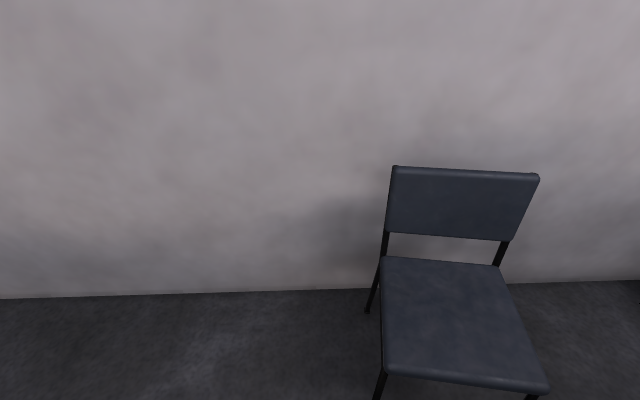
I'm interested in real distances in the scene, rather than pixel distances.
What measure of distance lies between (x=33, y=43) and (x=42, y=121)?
242 mm

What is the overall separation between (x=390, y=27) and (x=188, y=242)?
1.109 metres

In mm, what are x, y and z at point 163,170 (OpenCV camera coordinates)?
(-559, -105, 1029)

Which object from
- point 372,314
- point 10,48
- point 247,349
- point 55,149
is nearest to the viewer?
point 10,48

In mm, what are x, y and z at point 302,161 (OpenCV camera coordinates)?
(-62, -136, 1019)

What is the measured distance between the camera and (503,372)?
0.716 m

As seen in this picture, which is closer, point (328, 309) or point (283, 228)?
point (283, 228)

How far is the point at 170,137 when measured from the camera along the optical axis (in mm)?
952

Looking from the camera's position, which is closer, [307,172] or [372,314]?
[307,172]

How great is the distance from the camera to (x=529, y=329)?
4.259 ft

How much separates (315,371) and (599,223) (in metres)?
1.363

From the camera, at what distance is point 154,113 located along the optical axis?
35.49 inches

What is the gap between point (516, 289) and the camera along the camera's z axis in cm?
146.3

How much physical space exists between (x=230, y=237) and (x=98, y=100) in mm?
657

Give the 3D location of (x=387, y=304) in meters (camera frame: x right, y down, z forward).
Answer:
(0.204, 0.316, 0.870)

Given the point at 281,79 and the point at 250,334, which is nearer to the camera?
the point at 281,79

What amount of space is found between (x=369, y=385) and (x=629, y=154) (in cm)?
128.2

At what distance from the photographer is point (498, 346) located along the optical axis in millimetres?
766

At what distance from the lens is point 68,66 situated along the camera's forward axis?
814 mm

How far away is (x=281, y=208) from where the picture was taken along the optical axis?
3.768ft

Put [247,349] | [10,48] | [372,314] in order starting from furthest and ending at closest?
[372,314]
[247,349]
[10,48]

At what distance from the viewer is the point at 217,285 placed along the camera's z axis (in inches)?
56.85

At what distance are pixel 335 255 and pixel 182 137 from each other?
79.4 centimetres
